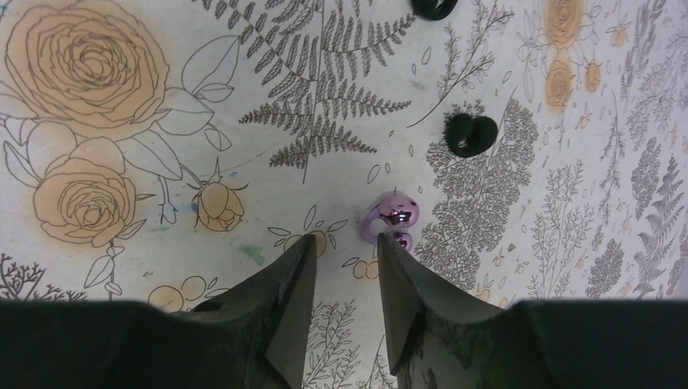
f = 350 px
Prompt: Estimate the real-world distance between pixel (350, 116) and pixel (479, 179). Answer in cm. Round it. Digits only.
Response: 9

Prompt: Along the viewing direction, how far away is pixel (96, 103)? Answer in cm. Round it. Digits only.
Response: 10

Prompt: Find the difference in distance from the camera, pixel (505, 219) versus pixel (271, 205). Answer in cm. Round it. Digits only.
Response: 8

